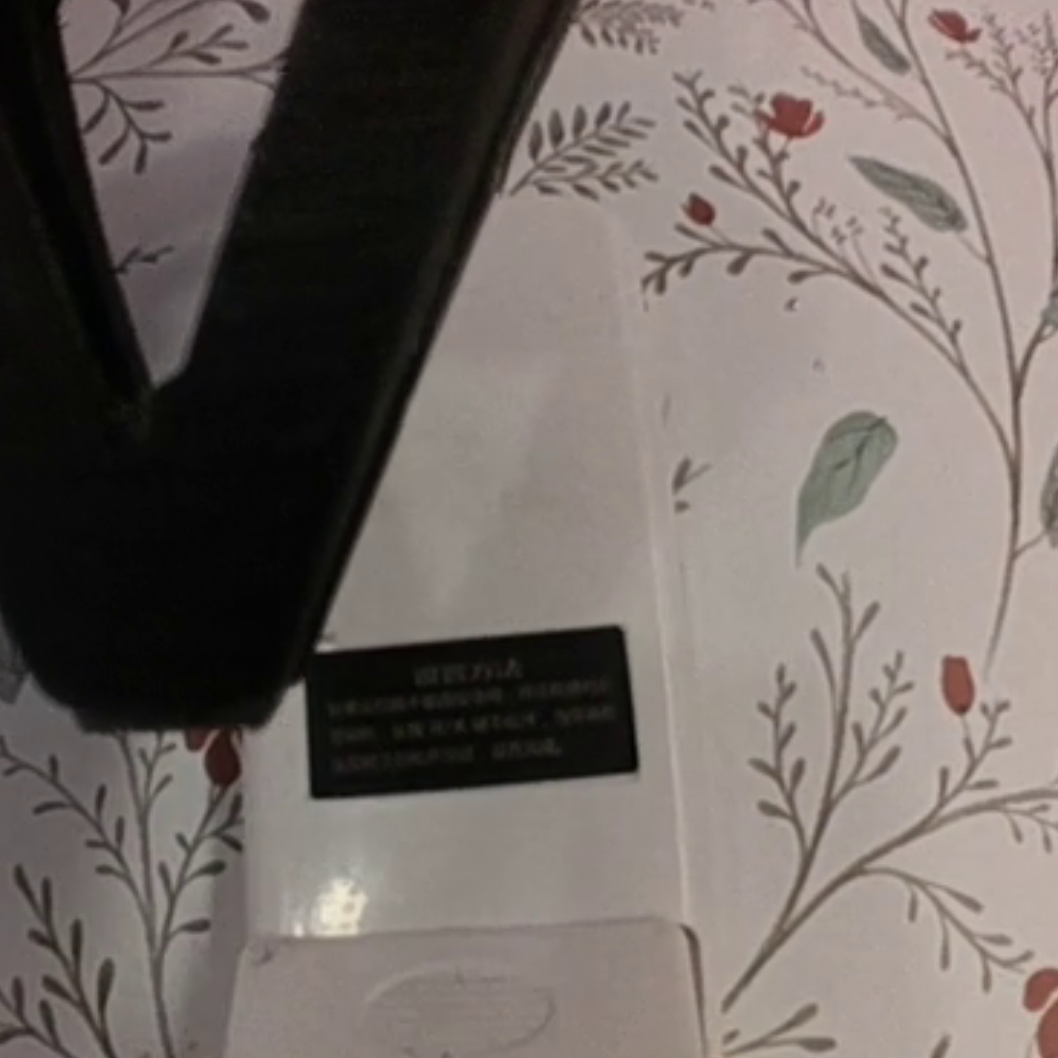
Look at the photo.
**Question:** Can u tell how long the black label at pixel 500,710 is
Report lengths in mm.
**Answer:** 37

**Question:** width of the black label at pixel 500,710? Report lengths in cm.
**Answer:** 1.7

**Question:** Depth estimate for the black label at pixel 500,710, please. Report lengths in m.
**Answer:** 0.110

